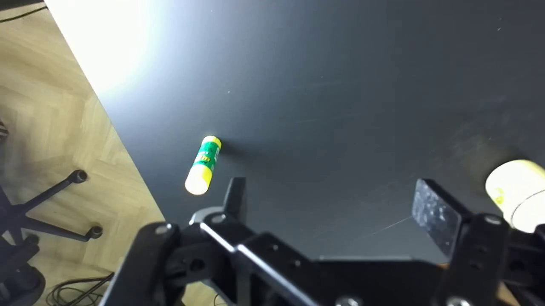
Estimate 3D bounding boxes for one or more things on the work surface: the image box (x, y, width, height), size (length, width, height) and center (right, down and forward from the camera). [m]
- green and yellow glue stick: [185, 136, 36, 59]; [0.030, 0.028, 0.115]; [-0.100, 0.012, 0.467] m

